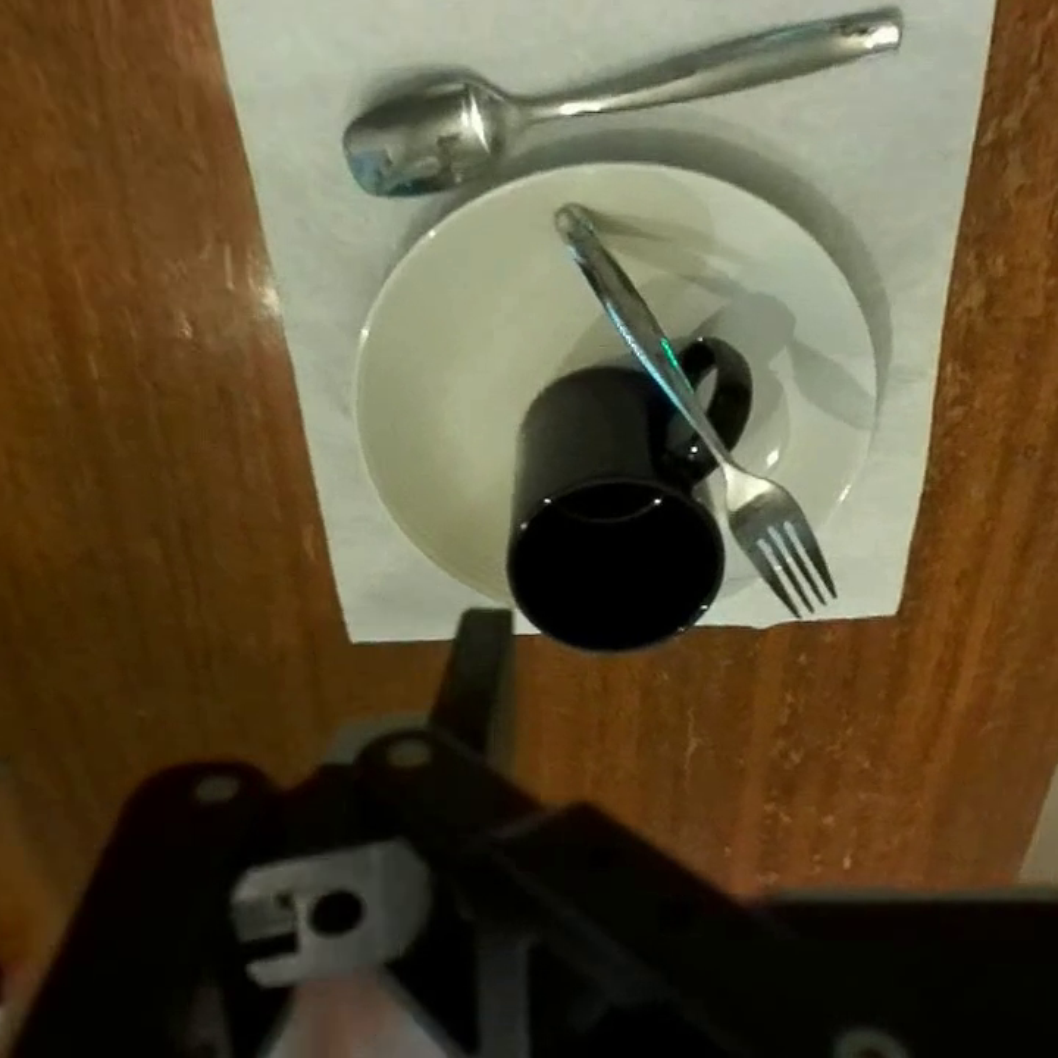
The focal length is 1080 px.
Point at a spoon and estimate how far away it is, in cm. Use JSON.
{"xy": [428, 141], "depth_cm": 39.1}
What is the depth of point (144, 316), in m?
0.451
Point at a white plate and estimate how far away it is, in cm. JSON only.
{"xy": [487, 321], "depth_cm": 44.5}
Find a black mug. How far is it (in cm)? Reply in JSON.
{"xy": [617, 541], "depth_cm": 44.9}
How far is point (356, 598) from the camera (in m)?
0.535
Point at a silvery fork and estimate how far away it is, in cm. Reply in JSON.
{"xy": [767, 519], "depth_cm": 38.0}
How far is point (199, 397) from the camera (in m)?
0.473
